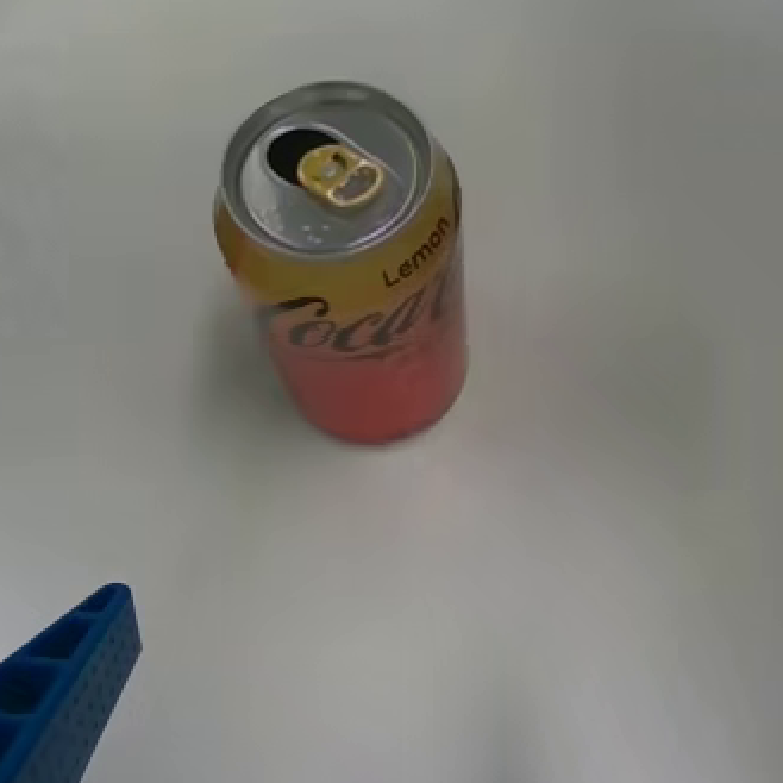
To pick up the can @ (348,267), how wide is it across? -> The can @ (348,267): about 6.1 cm.
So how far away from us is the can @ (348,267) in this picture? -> The depth is 22.5 cm.
